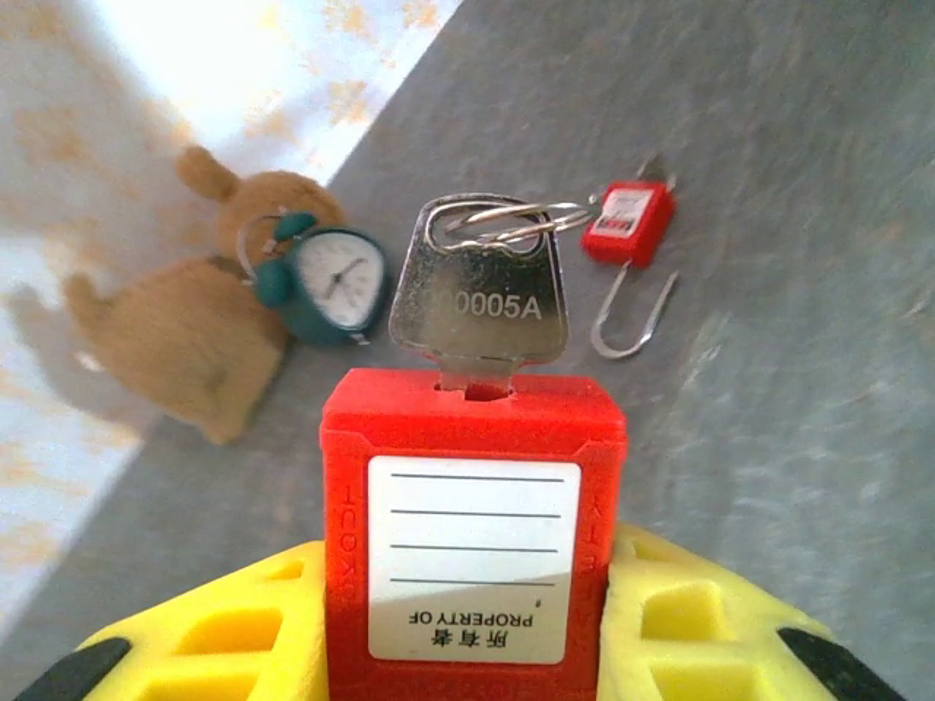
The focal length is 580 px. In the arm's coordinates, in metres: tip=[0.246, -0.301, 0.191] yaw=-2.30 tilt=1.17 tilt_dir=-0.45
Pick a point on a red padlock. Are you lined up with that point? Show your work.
Red padlock: pixel (469, 526)
Spot straight below the gripper: (467, 564)
Gap right in the image ≈ 0.015 m
Gap up in the image ≈ -0.003 m
Image right, in the arm's axes = (cos(yaw), sin(yaw)) = (cos(-2.30), sin(-2.30)) = (-0.666, -0.746)
Image up, in the arm's axes = (-sin(yaw), cos(yaw)) = (0.746, -0.666)
Move = gap right · image right + gap up · image up = 0.015 · (-0.666, -0.746) + (-0.003) · (0.746, -0.666) = (-0.012, -0.009) m
Target = tip + move = (0.246, -0.301) + (-0.012, -0.009) = (0.234, -0.310) m
Distance to move = √((-0.012)² + (-0.009)²) = 0.015 m
Lined up (within 0.02 m)? 0.015 < 0.02, so yes
